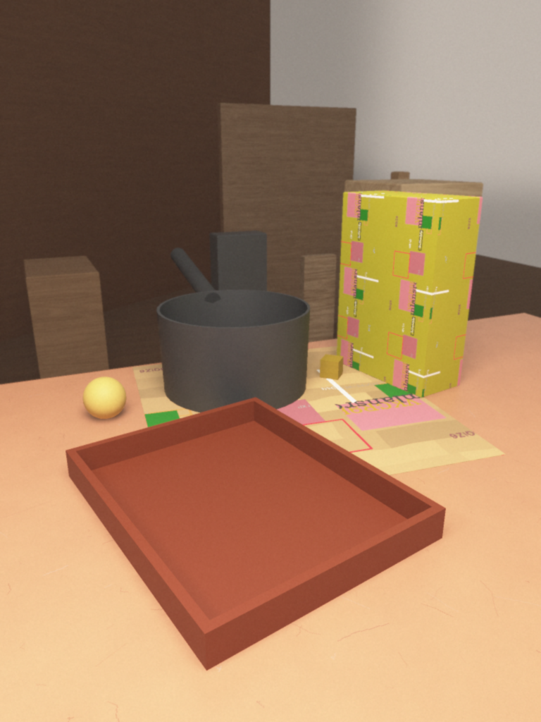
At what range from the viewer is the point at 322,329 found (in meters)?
2.31

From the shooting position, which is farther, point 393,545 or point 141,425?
point 141,425

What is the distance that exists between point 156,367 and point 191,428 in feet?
0.70

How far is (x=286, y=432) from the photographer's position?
1.723ft

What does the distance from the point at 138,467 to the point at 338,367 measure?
285mm

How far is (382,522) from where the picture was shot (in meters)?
0.41

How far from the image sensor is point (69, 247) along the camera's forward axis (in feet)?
12.11

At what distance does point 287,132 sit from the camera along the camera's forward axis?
10.620 feet

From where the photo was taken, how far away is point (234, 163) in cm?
317.5

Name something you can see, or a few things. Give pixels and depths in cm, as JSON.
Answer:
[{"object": "ball", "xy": [104, 398], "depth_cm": 55.8}, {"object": "pot", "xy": [232, 352], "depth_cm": 56.2}]

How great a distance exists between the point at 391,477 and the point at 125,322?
11.614 feet

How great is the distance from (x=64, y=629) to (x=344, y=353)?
0.48m

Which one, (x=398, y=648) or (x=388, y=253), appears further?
(x=388, y=253)

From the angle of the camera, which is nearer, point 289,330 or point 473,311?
point 289,330

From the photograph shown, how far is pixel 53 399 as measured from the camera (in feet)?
2.06

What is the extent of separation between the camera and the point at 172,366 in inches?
23.57

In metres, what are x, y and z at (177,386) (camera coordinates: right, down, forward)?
(-0.099, 0.027, 0.602)

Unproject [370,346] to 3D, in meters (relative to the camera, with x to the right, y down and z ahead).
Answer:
(0.120, -0.017, 0.683)
